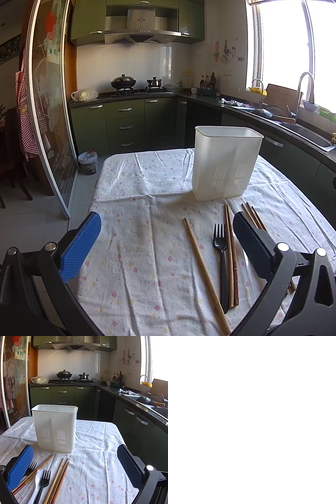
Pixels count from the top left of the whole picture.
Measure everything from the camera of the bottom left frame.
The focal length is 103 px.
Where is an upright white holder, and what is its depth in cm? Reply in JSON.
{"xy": [55, 428], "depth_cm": 31.7}
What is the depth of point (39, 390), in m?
1.84
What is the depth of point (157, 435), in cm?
44.5
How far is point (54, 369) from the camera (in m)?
2.19
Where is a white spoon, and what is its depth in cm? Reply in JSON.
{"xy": [37, 488], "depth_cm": 21.6}
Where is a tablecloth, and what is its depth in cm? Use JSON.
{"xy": [99, 475], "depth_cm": 26.8}
